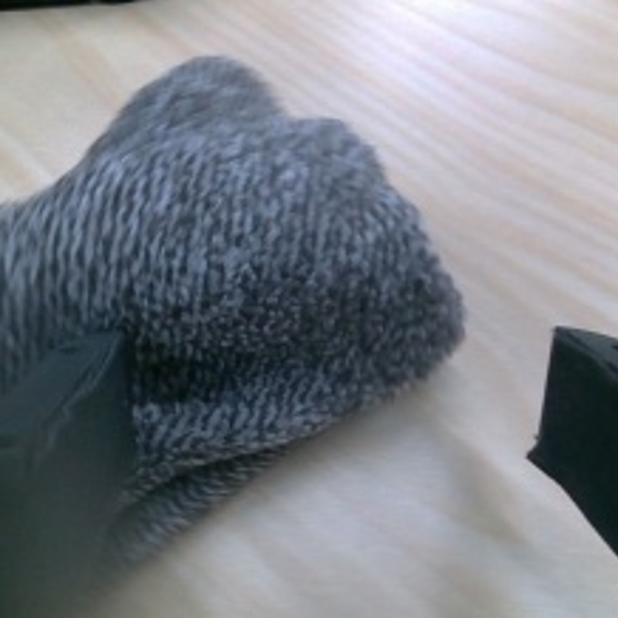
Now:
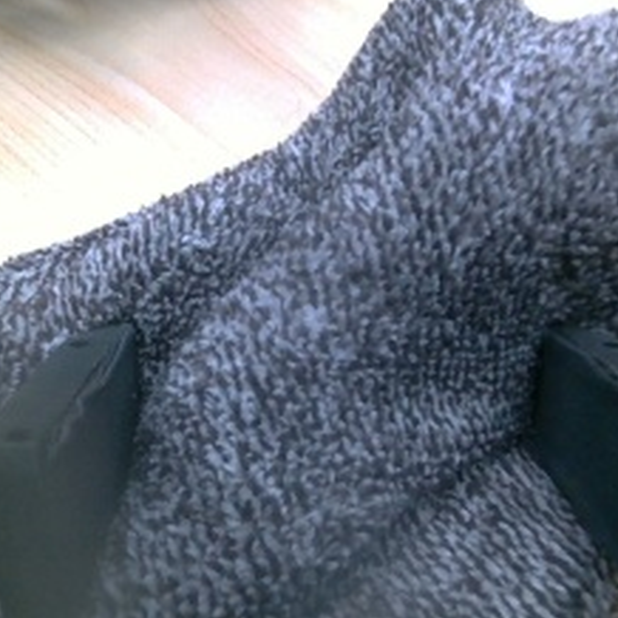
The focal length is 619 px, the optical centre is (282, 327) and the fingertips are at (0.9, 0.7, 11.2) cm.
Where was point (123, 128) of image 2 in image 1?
out of view
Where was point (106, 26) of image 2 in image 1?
out of view
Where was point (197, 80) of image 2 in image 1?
[54, 124]
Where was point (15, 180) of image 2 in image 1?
out of view
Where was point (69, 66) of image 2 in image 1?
out of view
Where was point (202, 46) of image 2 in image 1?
[65, 91]
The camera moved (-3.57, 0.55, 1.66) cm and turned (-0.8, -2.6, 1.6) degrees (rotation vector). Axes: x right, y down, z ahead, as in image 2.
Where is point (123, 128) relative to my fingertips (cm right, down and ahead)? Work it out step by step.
Match in image 1: out of view, so can't triangulate
Estimated depth ≈ 15.1 cm
Right of the camera = (x - centre x) × depth / focal length = (123 - 282) × 15.1 / 619 = -3.9 cm
Down from the camera = (y - centre y) × depth / focal length = (128 - 327) × 15.1 / 619 = -4.9 cm
From the fingertips = (right, down, depth) - fingertips = (-3.9, -4.9, 15.1) - (0.9, 0.7, 11.2) = (-4.8, -5.6, 3.9) cm
Would the fingertips close on that exact spot? no
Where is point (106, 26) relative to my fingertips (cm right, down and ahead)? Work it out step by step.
Match in image 1: out of view, so can't triangulate
Estimated depth ≈ 17.0 cm
Right of the camera = (x - centre x) × depth / focal length = (106 - 282) × 17.0 / 619 = -4.8 cm
Down from the camera = (y - centre y) × depth / focal length = (26 - 327) × 17.0 / 619 = -8.3 cm
From the fingertips = (right, down, depth) - fingertips = (-4.8, -8.3, 17.0) - (0.9, 0.7, 11.2) = (-5.7, -9.0, 5.8) cm
Would the fingertips close on that exact spot? no
